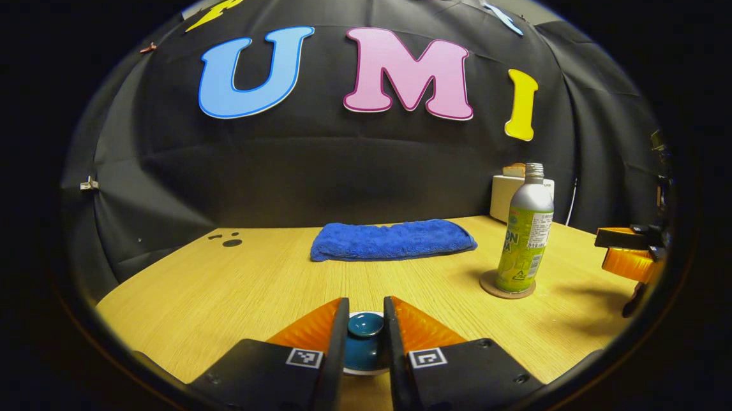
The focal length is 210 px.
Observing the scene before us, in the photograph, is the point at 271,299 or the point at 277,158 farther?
the point at 277,158

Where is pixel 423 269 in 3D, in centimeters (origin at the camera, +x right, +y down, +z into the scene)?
(9.7, 12.3, 32.6)

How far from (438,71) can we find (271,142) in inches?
19.90

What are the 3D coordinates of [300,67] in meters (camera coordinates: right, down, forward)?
(-0.172, -0.409, 0.400)

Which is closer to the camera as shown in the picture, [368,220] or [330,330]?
[330,330]

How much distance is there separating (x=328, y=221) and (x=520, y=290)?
496 mm

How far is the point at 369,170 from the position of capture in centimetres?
52.3

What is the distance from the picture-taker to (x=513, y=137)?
52.3 centimetres

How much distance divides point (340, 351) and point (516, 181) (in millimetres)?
628

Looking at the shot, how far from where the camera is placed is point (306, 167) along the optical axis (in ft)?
1.66

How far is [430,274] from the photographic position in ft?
1.01

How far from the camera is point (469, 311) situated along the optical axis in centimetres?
19.8

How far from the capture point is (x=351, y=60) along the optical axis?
40.9 cm

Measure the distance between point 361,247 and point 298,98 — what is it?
0.43 meters

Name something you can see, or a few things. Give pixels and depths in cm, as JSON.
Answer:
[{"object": "white toaster", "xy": [504, 195], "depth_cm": 53.8}, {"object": "round coaster", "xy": [489, 286], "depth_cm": 24.2}, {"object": "wooden table", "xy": [226, 290], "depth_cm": 23.5}, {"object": "teal teacup lid", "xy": [366, 325], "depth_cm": 11.4}, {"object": "folded blue towel", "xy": [393, 239], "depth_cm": 39.9}]

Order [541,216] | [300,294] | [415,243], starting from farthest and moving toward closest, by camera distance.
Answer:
[415,243] → [300,294] → [541,216]

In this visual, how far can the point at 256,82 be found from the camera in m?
0.39

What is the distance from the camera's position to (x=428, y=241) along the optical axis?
1.267 feet
